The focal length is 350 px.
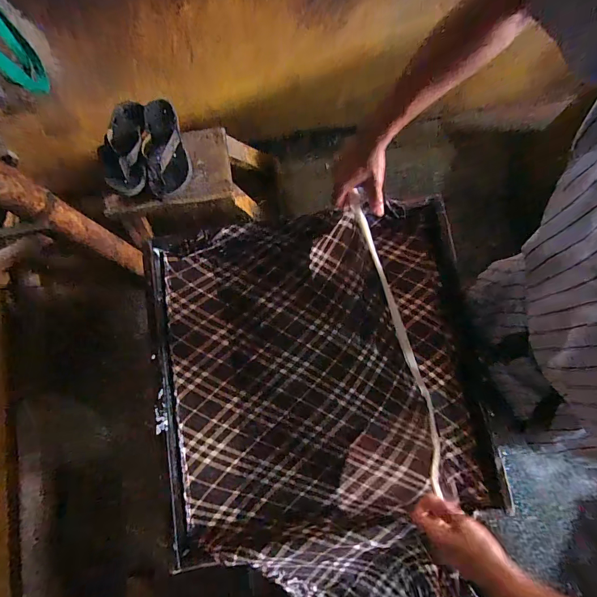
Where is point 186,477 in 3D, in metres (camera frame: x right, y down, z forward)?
(-0.197, 0.314, 0.616)

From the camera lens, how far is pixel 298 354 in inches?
25.82

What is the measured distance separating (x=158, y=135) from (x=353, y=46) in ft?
2.232

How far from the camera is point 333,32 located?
1024 millimetres

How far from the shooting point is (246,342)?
660mm

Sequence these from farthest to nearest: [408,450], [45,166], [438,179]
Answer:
[438,179] → [45,166] → [408,450]

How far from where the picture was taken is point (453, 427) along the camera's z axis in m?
0.628

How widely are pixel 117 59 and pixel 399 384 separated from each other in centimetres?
115.9

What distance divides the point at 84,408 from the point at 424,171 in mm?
1652

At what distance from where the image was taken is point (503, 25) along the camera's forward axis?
37.5cm

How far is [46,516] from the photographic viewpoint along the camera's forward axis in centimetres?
120.2

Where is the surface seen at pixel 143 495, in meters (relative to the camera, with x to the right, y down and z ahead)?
(-0.625, 0.791, 1.411)

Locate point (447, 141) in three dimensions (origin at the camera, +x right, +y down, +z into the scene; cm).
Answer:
(62.5, -65.6, 147.1)

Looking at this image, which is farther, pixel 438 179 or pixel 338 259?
pixel 438 179

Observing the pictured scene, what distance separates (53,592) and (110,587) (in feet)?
0.621

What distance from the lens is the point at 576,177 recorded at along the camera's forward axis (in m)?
0.312

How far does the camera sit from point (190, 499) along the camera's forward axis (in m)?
0.606

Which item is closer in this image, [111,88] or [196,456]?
[196,456]

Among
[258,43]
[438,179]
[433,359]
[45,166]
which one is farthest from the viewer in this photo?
[438,179]

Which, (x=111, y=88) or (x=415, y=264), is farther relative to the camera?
(x=111, y=88)

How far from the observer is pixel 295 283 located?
677mm

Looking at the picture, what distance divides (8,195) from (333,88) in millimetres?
1105

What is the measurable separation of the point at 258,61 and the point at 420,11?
51.9cm
